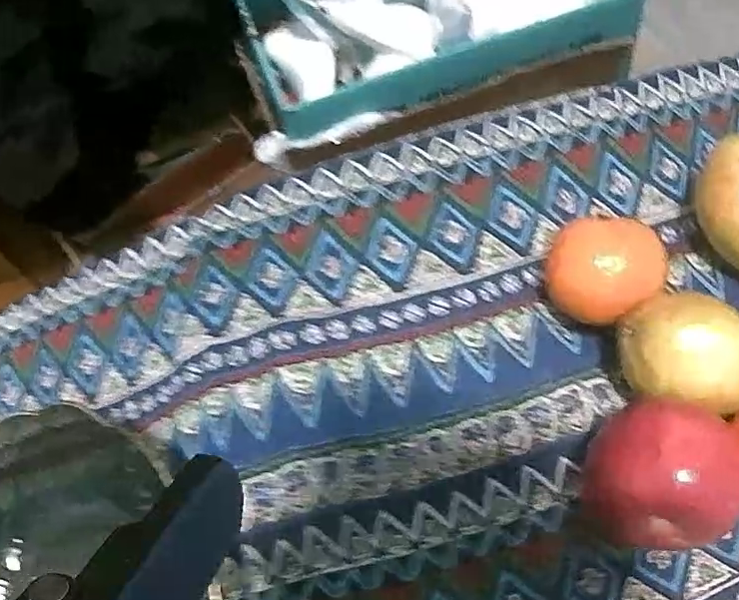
Which has the larger distance to the camera, pixel (535, 441) or pixel (716, 114)?
pixel (716, 114)
Which lies at a shorter distance from the camera: pixel (208, 533) or pixel (650, 448)?
pixel (208, 533)
what is distance between pixel (379, 234) and pixel (336, 195)
Round it.
approximately 4 cm
What's the camera depth reading for pixel (379, 234)? Round it.
approximately 36 cm
At what distance from the camera does pixel (336, 195) appear? Round it.
approximately 37 cm
What is the distance between the camera and pixel (727, 550)? Round it.
approximately 24 cm
